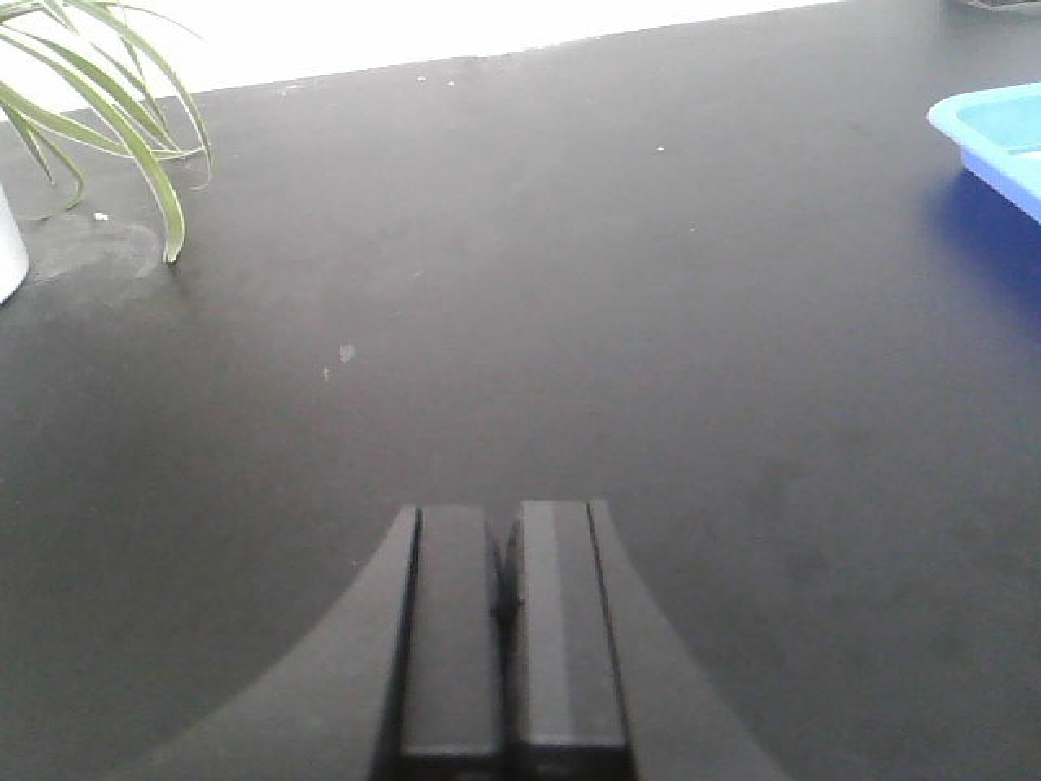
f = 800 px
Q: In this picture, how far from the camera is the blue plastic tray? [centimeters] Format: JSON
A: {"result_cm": 47.0}
